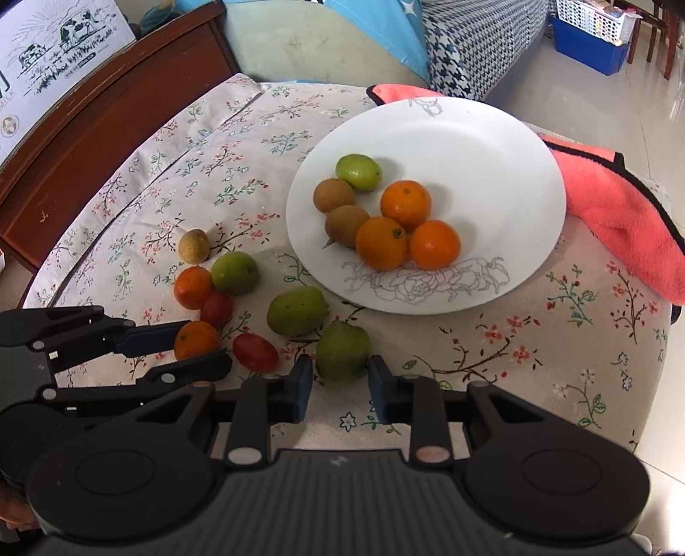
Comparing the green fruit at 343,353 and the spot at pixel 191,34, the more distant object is the spot at pixel 191,34.
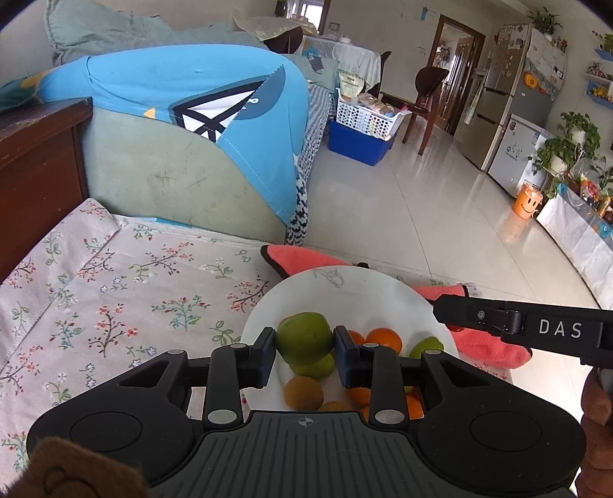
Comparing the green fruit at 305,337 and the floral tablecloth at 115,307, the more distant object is the floral tablecloth.
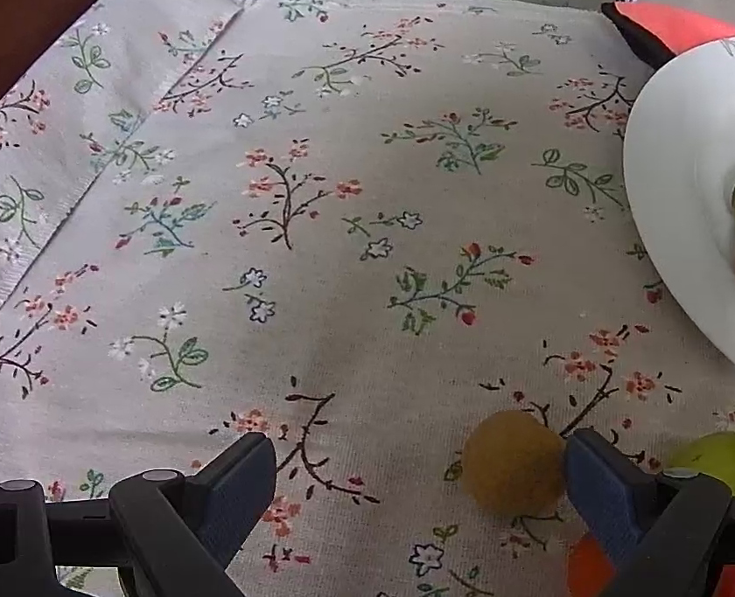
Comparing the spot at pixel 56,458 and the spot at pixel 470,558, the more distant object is the spot at pixel 56,458.
